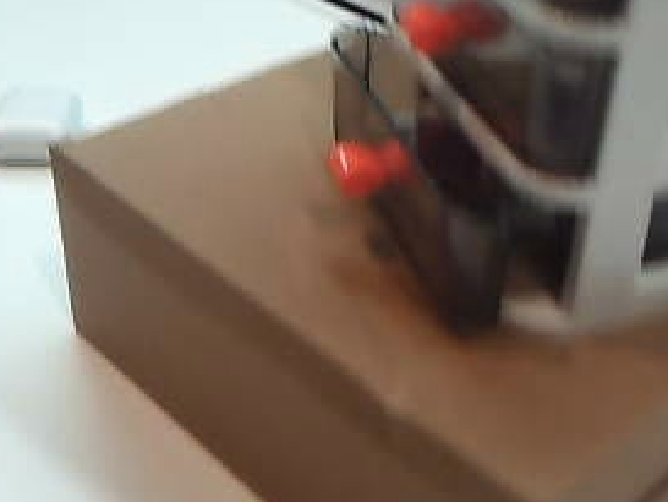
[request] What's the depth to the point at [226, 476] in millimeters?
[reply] 409 millimeters.
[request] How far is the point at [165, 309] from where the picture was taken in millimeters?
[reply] 398 millimeters.
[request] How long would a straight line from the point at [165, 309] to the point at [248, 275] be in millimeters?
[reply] 53 millimeters.
